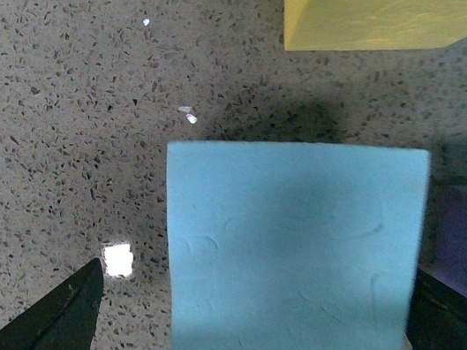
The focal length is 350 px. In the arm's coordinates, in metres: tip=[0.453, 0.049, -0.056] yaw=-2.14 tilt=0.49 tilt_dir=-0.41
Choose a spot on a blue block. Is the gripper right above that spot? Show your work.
Blue block: pixel (295, 264)
Going straight down, the gripper lands at: (238, 268)
Error right in the image ≈ 0.012 m
Error up in the image ≈ 0.008 m
Image right, in the arm's axes = (cos(yaw), sin(yaw)) = (cos(-2.14), sin(-2.14)) = (-0.539, -0.842)
Image up, in the arm's axes = (-sin(yaw), cos(yaw)) = (0.842, -0.539)
Move = error right × image right + error up × image up = 0.012 × (-0.539, -0.842) + 0.008 × (0.842, -0.539) = (0.000, -0.014) m
New position = tip + move = (0.453, 0.049) + (0.000, -0.014) = (0.453, 0.035) m
Length of the move = √(0.000² + (-0.014)²) = 0.014 m
Lined up (within 0.02 m)? 0.014 < 0.02, so yes
